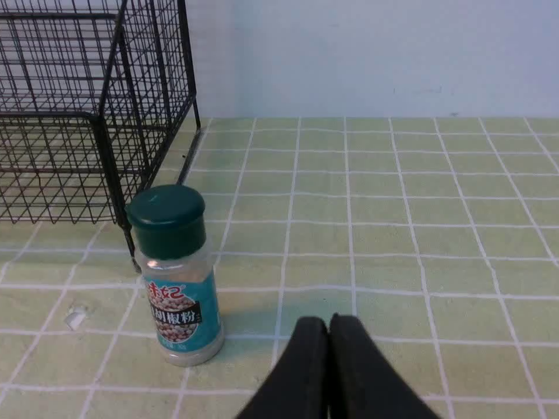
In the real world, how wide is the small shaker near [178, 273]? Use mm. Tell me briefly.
The span of the small shaker near [178, 273] from edge to edge is 35 mm.
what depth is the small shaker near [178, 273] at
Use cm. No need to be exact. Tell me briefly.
The distance between the lens and the small shaker near [178, 273] is 26 cm.
